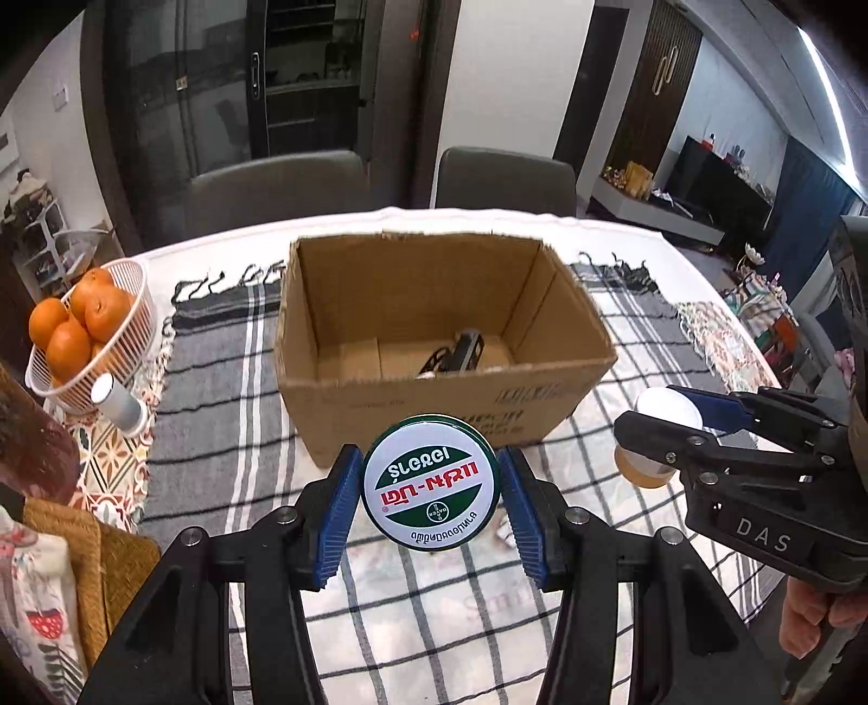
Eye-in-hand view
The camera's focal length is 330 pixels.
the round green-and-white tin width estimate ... 1.8 inches
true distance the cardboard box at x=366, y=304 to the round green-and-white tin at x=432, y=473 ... 9.7 inches
